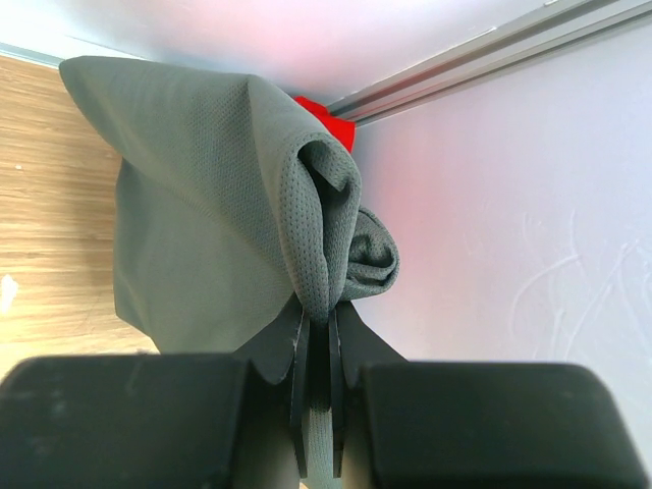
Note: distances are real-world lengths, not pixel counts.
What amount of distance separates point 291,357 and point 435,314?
35.7 centimetres

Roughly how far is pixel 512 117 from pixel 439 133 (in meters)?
0.08

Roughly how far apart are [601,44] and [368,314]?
34.2 cm

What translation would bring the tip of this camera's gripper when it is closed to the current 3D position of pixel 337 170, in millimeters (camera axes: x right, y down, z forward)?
(6, -38, -38)

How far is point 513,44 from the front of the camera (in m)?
0.34

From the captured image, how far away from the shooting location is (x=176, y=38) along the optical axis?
0.35m

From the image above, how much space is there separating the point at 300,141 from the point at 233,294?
0.325 feet

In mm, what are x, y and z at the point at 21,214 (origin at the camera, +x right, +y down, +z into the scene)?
(-249, -24, 322)

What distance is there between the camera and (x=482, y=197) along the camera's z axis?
376mm

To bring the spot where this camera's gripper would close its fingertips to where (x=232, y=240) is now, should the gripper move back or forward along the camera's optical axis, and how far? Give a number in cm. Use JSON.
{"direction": "forward", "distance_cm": 3.3}

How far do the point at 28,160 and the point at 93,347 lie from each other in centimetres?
16.8

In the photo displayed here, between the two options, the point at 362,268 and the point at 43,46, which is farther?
the point at 43,46

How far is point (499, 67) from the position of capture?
1.176ft

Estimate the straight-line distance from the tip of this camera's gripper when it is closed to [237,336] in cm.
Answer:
5.8

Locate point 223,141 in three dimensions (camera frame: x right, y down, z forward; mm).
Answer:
(-41, -41, 159)

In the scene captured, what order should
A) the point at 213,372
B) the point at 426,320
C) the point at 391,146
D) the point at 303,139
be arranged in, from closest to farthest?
the point at 213,372
the point at 303,139
the point at 426,320
the point at 391,146

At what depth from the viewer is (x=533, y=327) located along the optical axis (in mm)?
334

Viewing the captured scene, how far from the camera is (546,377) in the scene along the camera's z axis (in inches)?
1.33

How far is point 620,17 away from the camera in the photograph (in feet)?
0.91

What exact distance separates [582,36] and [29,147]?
451 millimetres

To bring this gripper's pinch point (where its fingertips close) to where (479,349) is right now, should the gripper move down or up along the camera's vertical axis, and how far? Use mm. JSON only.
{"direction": "down", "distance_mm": 81}

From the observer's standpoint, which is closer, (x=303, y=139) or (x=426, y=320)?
(x=303, y=139)

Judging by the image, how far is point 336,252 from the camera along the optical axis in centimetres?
11.4

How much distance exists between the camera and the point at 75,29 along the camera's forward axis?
33.0 centimetres

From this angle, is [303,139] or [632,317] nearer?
[303,139]

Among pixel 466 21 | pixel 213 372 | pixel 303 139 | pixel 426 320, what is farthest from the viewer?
pixel 426 320

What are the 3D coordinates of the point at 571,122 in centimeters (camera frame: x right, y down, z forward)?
(19.4, -9.7, 31.5)
